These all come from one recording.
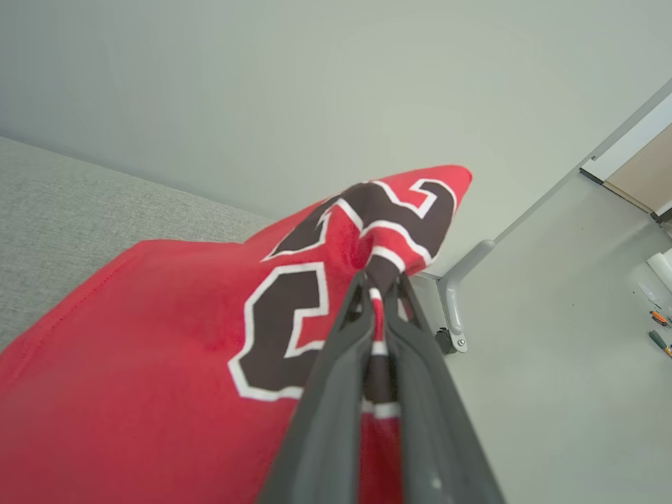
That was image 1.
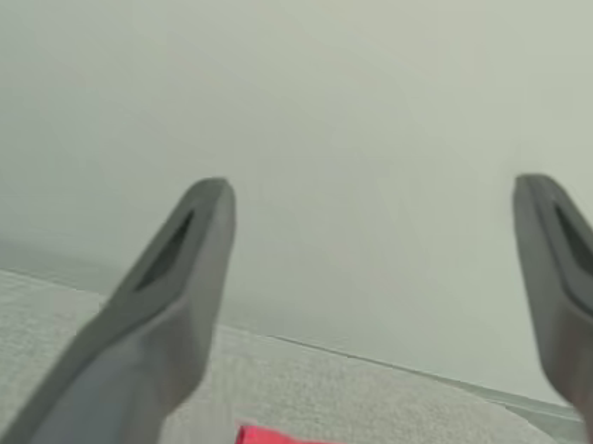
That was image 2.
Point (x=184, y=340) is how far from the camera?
Around 0.088m.
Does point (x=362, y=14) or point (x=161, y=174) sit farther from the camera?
Point (x=161, y=174).
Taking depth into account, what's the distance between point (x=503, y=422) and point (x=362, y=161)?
Around 0.300m.
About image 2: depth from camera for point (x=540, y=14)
Around 0.551m.
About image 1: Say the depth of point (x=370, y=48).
Around 0.476m.
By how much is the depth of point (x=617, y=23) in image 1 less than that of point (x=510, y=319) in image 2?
0.315m.
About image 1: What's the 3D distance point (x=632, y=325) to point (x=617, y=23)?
Around 1.589m.
